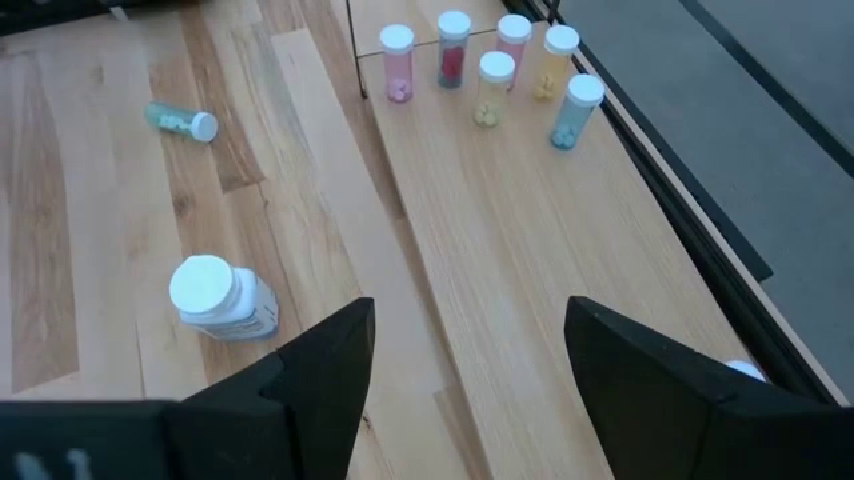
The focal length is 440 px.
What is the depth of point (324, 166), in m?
0.411
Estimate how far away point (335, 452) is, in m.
0.078
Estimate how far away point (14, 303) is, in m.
0.347
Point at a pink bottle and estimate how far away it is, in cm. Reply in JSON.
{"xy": [395, 35], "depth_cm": 33.7}
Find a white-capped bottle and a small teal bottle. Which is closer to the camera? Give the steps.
White-capped bottle: pixel (223, 299), depth ≈ 26.9 cm
Small teal bottle: pixel (585, 88), depth ≈ 31.6 cm
Depths: 26.9 < 31.6
Answer: white-capped bottle
